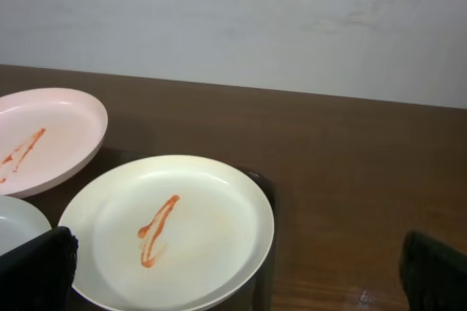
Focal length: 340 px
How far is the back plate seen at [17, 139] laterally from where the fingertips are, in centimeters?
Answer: left: 26.5 centimeters
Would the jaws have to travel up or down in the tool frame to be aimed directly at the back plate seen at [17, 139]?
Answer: down
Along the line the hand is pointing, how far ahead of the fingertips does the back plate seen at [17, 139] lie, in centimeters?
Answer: approximately 28.6 centimeters
